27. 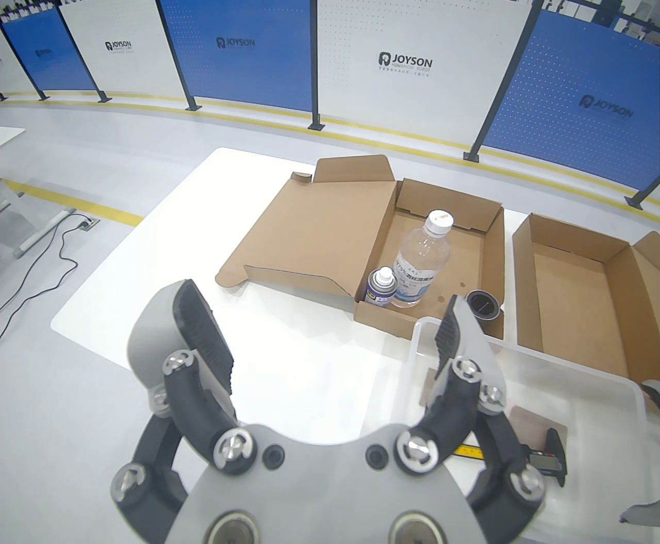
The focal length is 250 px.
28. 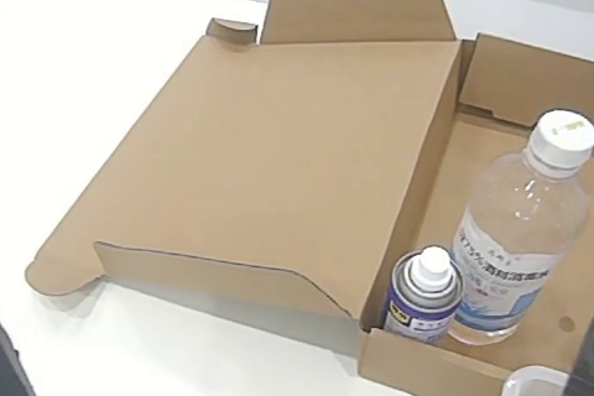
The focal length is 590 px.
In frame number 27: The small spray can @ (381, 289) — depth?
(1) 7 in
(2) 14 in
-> (2) 14 in
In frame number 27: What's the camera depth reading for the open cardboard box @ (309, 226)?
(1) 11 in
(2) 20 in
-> (2) 20 in
